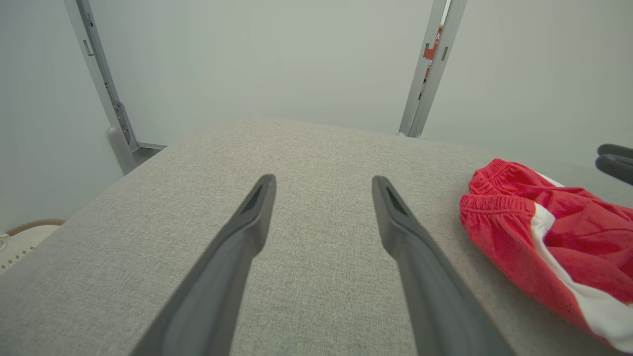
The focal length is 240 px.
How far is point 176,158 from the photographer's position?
34.9 cm

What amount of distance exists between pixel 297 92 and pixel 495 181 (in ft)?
1.938

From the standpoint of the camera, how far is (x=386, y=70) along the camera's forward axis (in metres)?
0.680

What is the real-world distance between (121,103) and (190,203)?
2.777 feet

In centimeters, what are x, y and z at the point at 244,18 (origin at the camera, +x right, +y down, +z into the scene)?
(-19.5, -41.3, 65.3)

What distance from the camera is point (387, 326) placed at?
174 millimetres

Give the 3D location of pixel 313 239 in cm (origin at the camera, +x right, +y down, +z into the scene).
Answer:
(-0.3, 6.6, 23.0)

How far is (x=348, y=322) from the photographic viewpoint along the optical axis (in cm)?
17.5

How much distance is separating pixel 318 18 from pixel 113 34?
2.078 ft

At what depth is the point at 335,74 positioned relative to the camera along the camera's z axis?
704mm

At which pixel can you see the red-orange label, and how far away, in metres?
(430, 53), 0.643 metres

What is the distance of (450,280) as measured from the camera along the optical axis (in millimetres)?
61

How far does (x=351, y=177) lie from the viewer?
0.312 metres

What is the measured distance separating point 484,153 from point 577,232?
0.234 meters

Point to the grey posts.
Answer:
(430,96)

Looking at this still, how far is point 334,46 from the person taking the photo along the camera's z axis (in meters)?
0.665

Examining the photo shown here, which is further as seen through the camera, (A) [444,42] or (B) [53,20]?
(A) [444,42]

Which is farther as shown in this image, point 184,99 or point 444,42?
point 184,99

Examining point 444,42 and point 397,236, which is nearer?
point 397,236
